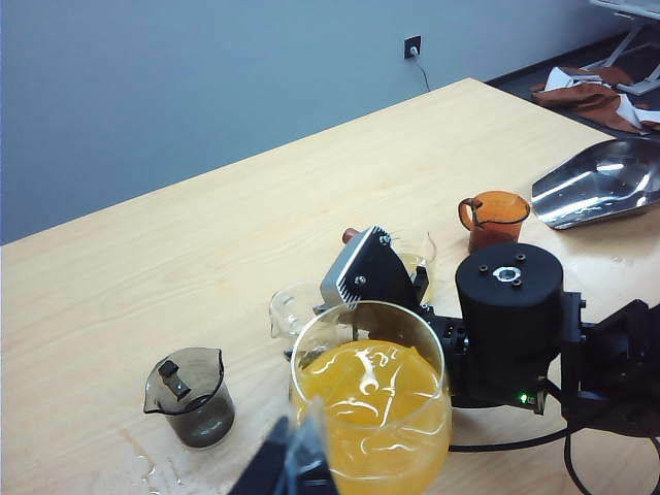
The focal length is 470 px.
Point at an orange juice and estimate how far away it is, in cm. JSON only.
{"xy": [386, 399], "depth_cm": 21.7}
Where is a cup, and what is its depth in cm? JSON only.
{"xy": [493, 216], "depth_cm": 49.6}
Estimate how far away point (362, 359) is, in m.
0.235
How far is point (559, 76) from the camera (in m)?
2.538
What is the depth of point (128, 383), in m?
0.434
